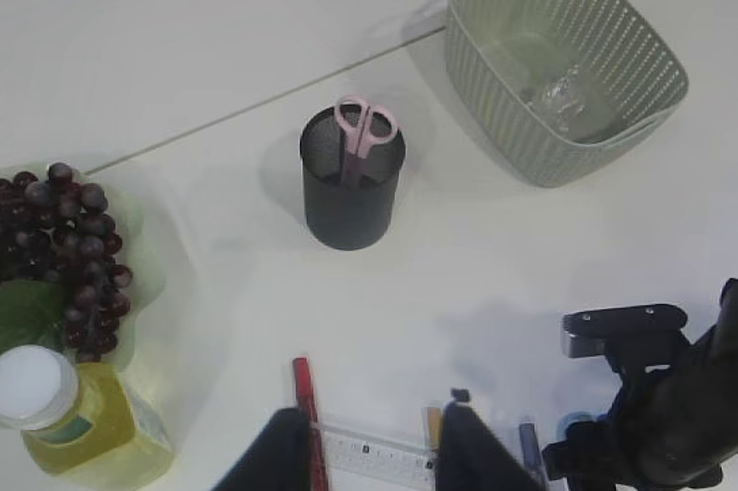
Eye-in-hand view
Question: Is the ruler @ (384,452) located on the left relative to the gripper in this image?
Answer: No

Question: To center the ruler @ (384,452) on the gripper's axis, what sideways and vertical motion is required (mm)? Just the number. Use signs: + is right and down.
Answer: (12, 244)

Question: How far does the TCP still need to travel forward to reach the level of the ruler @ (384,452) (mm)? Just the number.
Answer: 340

